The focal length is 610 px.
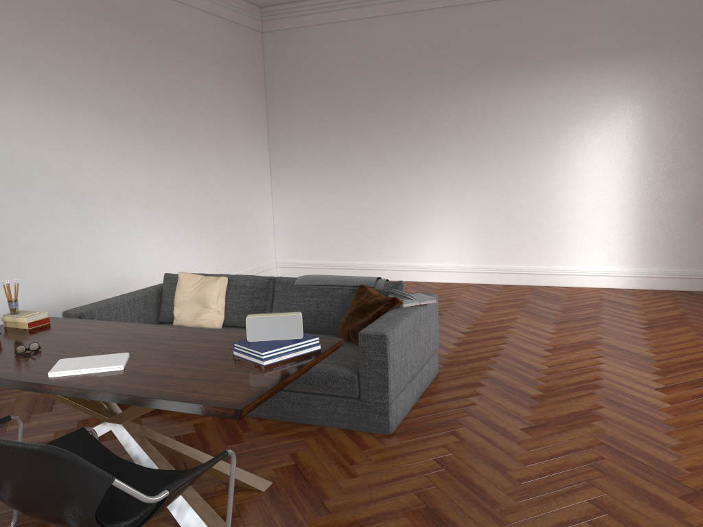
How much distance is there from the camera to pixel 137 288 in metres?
6.70

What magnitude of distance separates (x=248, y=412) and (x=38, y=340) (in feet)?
5.69

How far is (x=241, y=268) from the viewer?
28.3 feet

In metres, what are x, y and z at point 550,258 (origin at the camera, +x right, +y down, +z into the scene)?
(2.61, -0.24, 8.00)

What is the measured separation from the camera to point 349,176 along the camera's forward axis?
29.0 feet

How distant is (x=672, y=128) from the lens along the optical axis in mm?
7208

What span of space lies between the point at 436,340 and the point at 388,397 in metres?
1.17

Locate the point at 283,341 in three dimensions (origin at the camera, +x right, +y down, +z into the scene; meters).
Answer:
(-0.33, 0.32, 2.97)

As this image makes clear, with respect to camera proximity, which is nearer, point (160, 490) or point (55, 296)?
point (160, 490)

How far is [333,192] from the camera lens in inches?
354

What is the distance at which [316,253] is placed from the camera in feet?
30.4

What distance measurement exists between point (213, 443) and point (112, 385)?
1.26 metres

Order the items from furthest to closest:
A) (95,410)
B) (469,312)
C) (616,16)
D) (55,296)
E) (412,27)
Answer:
(412,27)
(616,16)
(469,312)
(55,296)
(95,410)

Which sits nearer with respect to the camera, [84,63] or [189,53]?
[84,63]

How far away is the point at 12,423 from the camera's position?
13.7 ft

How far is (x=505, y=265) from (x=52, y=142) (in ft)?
18.4

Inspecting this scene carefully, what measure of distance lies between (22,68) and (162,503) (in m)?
4.66

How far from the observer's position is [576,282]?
25.9ft

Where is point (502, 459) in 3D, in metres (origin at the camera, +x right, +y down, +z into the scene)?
(0.84, 1.02, 3.39)

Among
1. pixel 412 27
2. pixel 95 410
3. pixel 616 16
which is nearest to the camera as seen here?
pixel 95 410

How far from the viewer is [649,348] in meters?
5.24

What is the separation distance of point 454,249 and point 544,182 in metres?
1.47

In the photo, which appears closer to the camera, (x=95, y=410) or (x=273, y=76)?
(x=95, y=410)
